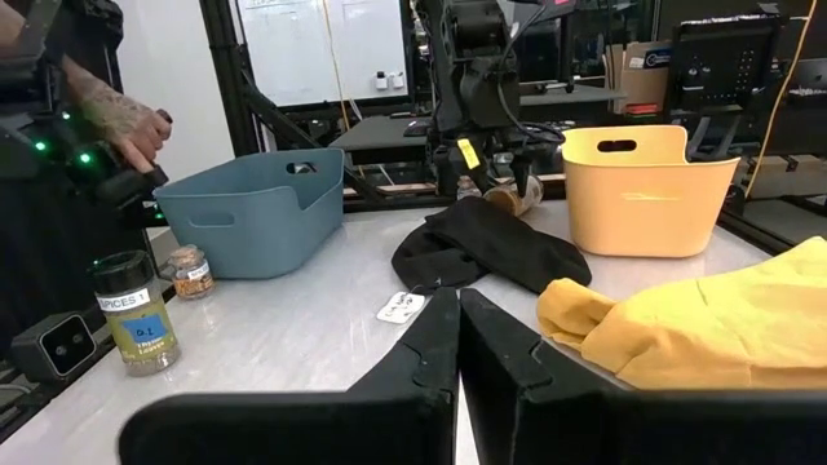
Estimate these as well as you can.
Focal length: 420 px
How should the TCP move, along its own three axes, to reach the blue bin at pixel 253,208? left by 19.4 cm, then down by 8.3 cm, then forward by 35.4 cm
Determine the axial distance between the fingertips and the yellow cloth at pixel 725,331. ~15.0 cm
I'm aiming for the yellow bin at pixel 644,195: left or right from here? right
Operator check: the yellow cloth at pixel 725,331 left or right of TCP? right
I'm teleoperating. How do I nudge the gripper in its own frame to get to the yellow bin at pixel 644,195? right by 24.0 cm, then down by 6.8 cm, then forward by 35.8 cm
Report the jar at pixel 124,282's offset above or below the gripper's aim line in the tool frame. down by 10.2 cm
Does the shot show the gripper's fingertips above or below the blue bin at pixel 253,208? below
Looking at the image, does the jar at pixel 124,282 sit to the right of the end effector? nope
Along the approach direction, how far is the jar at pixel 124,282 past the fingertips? ~21.2 cm
